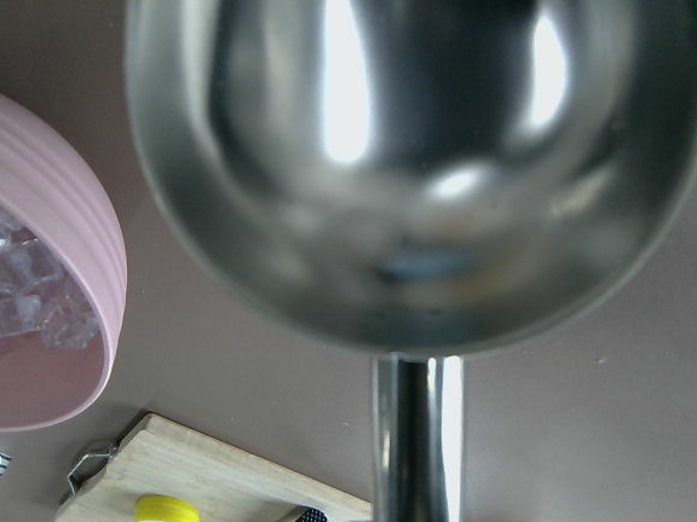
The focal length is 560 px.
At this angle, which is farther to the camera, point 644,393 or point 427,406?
point 644,393

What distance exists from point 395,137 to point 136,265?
0.28m

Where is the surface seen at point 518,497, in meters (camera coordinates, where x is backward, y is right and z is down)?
(-0.504, 0.153, 0.213)

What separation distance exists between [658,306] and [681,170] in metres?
0.23

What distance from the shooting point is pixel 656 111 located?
106mm

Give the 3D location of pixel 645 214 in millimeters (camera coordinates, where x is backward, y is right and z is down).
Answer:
(-106, 57, -9)

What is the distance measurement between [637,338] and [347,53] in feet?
1.05

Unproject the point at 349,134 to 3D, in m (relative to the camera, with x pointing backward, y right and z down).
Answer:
(-0.110, 0.000, -0.025)

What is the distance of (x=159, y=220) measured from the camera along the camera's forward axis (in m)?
0.33

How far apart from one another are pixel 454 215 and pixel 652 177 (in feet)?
0.13

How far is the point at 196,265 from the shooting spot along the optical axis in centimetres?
34.6

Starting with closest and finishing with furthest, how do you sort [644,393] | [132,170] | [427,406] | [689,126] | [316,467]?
[427,406] → [689,126] → [132,170] → [644,393] → [316,467]

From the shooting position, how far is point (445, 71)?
0.11 meters

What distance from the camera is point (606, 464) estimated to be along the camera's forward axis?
458 mm

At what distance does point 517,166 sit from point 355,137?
3.3 cm

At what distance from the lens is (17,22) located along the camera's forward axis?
253 mm

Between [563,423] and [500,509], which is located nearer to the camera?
[563,423]

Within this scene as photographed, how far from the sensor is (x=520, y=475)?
18.86 inches

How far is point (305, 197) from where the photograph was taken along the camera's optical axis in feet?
0.35

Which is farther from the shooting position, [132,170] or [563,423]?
[563,423]

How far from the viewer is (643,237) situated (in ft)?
0.35

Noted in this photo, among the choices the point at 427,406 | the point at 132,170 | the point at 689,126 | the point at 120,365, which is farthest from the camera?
the point at 120,365

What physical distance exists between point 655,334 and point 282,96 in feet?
1.08
